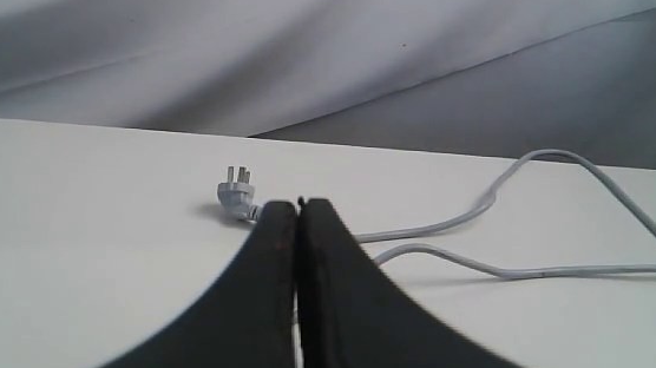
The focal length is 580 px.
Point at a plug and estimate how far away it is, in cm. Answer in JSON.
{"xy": [236, 195], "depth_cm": 53.0}
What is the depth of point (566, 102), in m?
0.988
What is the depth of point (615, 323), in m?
0.446
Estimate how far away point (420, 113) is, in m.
0.976
